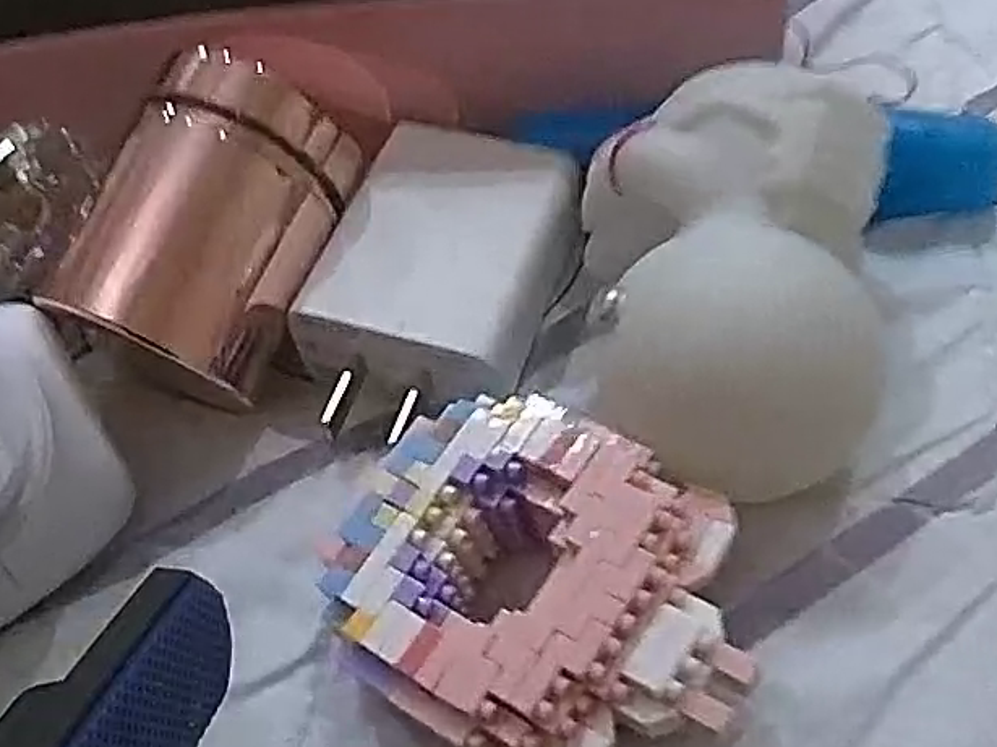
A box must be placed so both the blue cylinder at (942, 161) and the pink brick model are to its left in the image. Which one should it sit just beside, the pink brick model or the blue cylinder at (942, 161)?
the blue cylinder
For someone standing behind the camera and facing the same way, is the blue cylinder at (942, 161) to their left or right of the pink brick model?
right
